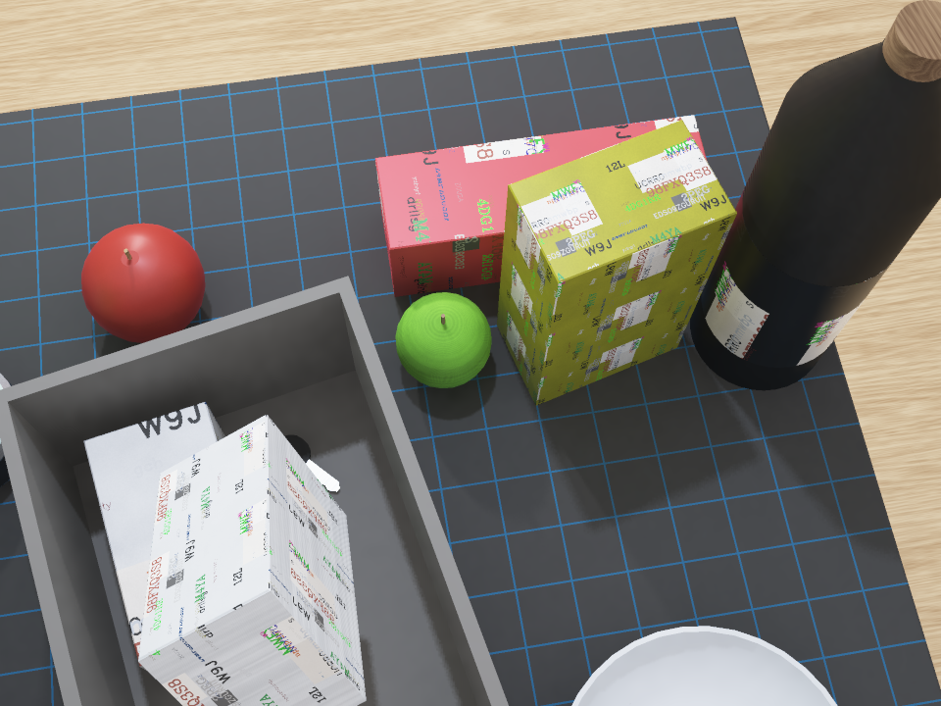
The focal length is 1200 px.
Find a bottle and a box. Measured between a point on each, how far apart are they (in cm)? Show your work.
Bottle: at (826, 206), depth ≈ 56.1 cm
Box: at (608, 259), depth ≈ 60.1 cm
Difference across the image ≈ 10.0 cm
Depth difference = 60.1 - 56.1 = 4.0 cm
Straight-line distance = √(difference across the image² + depth difference²) = √(10.0² + 4.0²) = 10.8 cm
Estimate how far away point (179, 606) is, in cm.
50.2
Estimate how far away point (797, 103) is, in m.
0.563
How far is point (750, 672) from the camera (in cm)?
68.2
